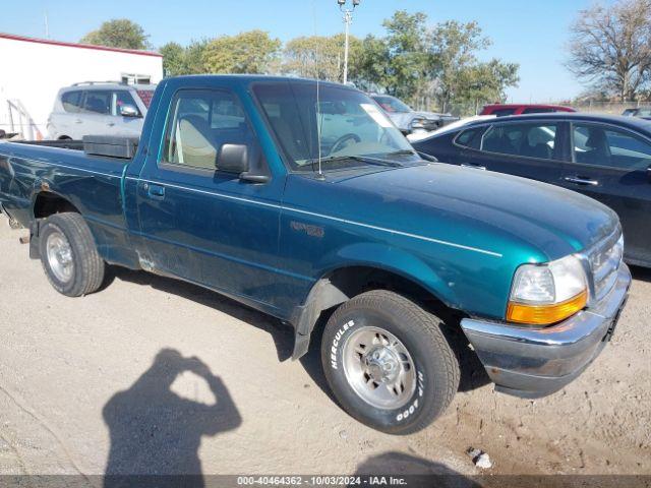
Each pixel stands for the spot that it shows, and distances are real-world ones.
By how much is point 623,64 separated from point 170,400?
45.7 metres

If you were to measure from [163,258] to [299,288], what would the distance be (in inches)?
53.0

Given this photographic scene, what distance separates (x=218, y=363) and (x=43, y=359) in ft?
4.14

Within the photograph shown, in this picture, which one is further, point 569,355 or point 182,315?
point 182,315

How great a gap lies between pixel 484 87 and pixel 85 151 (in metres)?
39.4

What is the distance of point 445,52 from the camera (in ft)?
126

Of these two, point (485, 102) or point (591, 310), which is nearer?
point (591, 310)

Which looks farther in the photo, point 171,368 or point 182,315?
point 182,315

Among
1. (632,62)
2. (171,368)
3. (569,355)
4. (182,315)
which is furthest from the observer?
(632,62)

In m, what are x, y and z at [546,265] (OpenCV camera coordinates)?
(1.03, 0.10, 2.46)

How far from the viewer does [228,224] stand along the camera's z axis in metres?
3.41

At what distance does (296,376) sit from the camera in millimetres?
3656

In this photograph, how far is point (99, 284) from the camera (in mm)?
4844

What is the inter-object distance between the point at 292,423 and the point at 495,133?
4.31m

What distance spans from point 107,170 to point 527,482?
11.8 ft

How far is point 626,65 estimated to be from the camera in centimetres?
3972

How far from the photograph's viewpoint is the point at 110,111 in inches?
407

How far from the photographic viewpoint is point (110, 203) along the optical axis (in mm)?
4199

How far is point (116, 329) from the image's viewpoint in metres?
4.29

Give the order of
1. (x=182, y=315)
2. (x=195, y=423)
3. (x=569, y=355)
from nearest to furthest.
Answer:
(x=569, y=355) → (x=195, y=423) → (x=182, y=315)

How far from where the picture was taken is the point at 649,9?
1427 inches

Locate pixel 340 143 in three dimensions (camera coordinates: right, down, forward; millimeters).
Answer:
(101, -684, 3615)

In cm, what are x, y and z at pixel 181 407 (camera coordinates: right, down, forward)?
(-88, 100, 325)
